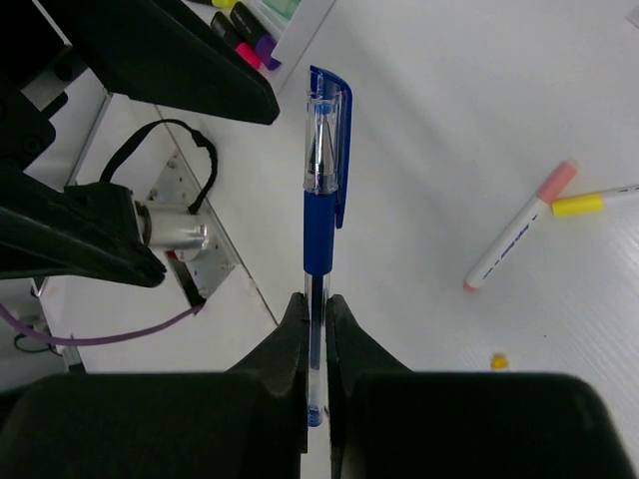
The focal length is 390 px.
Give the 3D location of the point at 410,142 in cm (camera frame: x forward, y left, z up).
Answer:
(35.8, -7.7, 9.3)

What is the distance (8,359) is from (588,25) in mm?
1591

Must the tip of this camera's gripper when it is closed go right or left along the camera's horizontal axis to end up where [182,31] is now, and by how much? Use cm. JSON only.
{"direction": "left", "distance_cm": 3.5}

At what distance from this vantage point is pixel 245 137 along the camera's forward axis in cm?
48.6

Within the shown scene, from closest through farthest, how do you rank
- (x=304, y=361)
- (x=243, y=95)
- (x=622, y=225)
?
(x=304, y=361) < (x=243, y=95) < (x=622, y=225)

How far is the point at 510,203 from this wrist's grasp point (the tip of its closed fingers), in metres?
0.23

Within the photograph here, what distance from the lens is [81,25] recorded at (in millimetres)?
117

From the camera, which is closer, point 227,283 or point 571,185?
point 571,185

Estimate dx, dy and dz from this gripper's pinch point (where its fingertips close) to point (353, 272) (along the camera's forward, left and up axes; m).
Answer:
(0.252, -0.031, -0.008)

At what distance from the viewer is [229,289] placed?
509 millimetres

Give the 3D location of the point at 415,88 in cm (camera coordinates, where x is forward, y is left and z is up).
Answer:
(35.3, -8.0, 14.1)

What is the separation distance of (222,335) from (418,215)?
1.032ft

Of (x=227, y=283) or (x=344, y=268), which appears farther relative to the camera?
(x=227, y=283)

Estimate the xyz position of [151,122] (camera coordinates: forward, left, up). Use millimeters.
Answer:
(599, 269, 187)

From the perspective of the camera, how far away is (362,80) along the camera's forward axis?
38.5cm

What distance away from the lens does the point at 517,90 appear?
0.997 ft

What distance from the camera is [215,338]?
1.744 feet

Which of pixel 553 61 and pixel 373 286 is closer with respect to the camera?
pixel 553 61

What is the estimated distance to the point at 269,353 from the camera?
8.9 centimetres

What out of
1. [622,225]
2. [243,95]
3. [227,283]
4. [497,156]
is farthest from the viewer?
[227,283]

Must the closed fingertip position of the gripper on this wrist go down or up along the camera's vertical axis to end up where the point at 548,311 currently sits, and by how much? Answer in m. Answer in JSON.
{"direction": "down", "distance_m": 0.030}

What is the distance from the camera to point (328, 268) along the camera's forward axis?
0.14 metres

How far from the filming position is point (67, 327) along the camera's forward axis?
2.700 feet

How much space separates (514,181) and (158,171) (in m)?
0.49

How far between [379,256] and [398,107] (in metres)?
0.14

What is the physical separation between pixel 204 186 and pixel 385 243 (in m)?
0.28

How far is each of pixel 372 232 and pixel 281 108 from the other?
0.605 ft
